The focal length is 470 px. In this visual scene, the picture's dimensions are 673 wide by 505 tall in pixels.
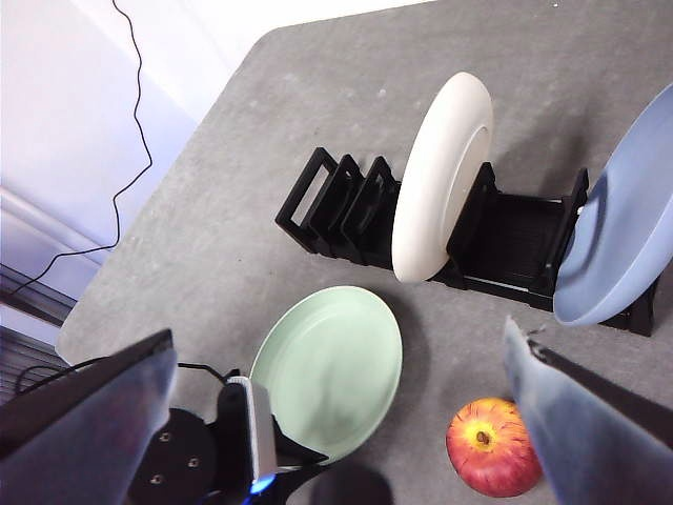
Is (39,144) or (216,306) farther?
(39,144)

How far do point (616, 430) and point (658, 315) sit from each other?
1.249ft

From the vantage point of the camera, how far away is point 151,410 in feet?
0.37

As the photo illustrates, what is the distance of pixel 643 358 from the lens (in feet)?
1.28

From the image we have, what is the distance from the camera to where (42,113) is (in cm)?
116.2

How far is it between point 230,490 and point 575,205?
37.1 cm

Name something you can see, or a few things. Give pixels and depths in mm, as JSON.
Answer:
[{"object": "apple", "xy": [493, 459], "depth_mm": 346}, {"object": "green plate", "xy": [328, 368], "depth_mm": 531}]

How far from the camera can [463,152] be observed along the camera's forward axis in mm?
385

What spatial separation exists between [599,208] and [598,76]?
20.1 centimetres

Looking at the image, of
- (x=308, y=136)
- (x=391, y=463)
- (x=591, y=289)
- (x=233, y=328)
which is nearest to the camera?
(x=591, y=289)

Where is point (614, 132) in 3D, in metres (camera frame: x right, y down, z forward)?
(0.287, -0.127, 0.508)

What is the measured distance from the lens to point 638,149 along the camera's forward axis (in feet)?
1.35

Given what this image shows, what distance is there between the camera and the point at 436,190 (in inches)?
14.56

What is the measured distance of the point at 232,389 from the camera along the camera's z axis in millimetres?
343

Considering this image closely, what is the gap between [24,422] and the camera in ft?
0.26

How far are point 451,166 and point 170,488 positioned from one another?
29.7 cm

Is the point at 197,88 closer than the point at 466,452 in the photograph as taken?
No

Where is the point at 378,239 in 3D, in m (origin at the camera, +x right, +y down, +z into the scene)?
(0.041, -0.014, 0.583)
